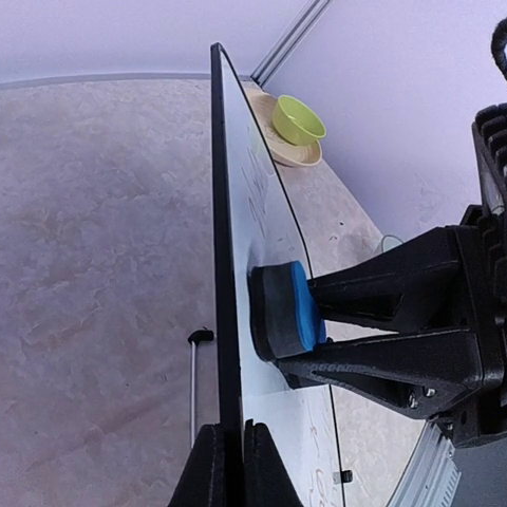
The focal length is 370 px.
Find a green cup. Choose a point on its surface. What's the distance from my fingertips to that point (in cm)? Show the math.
Where the fingertips would meet: at (232, 438), depth ≈ 9.4 cm
Green cup: at (294, 124), depth ≈ 62.8 cm
Ahead = object depth - fingertip depth = 62.8 - 9.4 = 53.4 cm
Right of the fingertips ≈ 11.6 cm
Down from the fingertips ≈ -28.1 cm
Total distance = √(ahead² + right² + down²) = √(53.4² + 11.6² + (-28.1)²) = 61.4 cm
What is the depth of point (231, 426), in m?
0.094
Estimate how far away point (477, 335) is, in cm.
11.1
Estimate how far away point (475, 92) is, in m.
0.550
